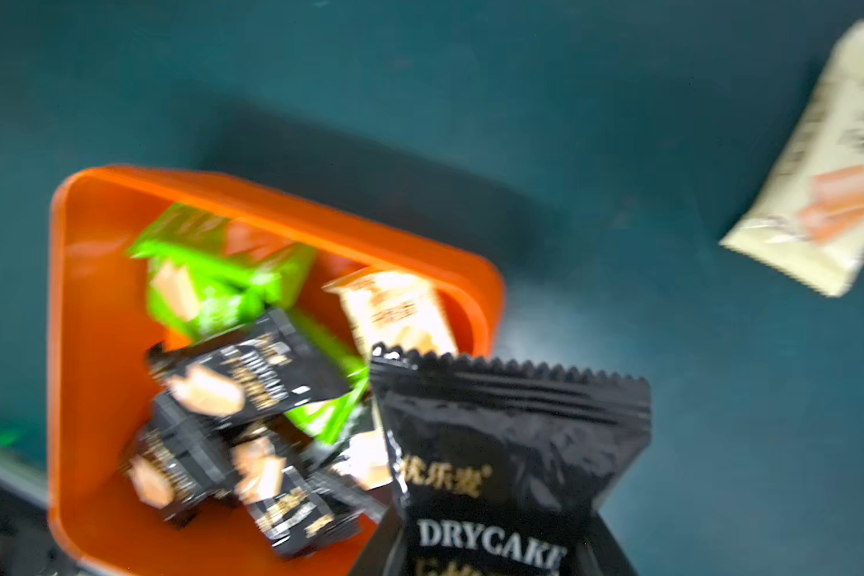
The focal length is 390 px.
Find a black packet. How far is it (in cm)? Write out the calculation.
Location: (254, 373)
Endpoints: (172, 394), (317, 349)
Apparent size = √((317 - 172)² + (394 - 349)²) = 152 px
True size ≈ 7.1 cm
Distance = focal length · true size / apparent size = 390 · 7.1 / 152 = 18.2 cm
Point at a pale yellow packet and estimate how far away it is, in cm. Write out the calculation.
Location: (389, 302)
Endpoints: (353, 331), (440, 300)
Apparent size = √((440 - 353)² + (331 - 300)²) = 92 px
True size ≈ 4.4 cm
Distance = focal length · true size / apparent size = 390 · 4.4 / 92 = 18.7 cm
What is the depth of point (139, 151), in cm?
21.6
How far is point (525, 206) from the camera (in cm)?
19.7
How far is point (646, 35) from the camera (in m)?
0.178
